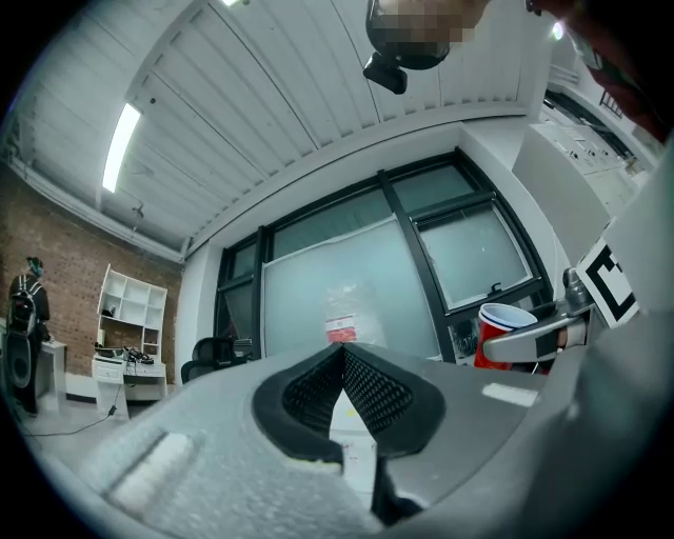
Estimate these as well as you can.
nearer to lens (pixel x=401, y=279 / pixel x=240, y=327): pixel x=401, y=279
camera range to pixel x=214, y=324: 184 centimetres
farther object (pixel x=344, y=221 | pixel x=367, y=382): pixel x=344, y=221
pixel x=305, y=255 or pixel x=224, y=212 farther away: pixel x=224, y=212
